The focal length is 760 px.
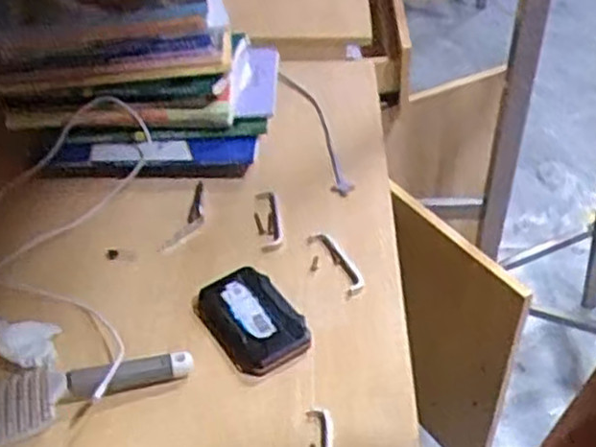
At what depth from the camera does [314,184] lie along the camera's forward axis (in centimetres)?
95.1

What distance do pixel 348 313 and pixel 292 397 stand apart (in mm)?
115

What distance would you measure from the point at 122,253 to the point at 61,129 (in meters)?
0.215

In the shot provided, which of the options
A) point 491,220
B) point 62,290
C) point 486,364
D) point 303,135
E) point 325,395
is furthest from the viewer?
point 491,220

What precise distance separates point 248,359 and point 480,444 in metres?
0.644

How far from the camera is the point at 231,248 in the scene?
2.833 feet

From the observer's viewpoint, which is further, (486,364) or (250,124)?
(486,364)

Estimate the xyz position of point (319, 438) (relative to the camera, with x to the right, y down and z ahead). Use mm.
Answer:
(19, 191, 673)

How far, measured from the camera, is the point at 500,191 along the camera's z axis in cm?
131.1

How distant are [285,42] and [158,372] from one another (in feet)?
2.005

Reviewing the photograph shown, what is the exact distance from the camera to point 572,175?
6.458 ft

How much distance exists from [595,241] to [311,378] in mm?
1001

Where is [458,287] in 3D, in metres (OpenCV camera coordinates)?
(0.232, 0.092, 1.094)

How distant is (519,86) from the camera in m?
1.209

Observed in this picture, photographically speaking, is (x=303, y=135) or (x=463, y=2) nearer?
(x=303, y=135)

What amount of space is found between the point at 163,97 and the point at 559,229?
118.6 cm

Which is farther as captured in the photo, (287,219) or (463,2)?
(463,2)

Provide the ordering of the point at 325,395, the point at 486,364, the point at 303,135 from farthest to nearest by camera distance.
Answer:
the point at 486,364
the point at 303,135
the point at 325,395

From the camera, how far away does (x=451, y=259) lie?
3.569ft

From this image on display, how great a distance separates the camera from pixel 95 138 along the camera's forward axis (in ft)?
3.128

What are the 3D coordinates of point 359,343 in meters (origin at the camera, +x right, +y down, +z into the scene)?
(0.060, 0.118, 0.742)

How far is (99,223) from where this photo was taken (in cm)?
88.9

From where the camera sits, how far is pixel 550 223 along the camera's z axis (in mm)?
1807
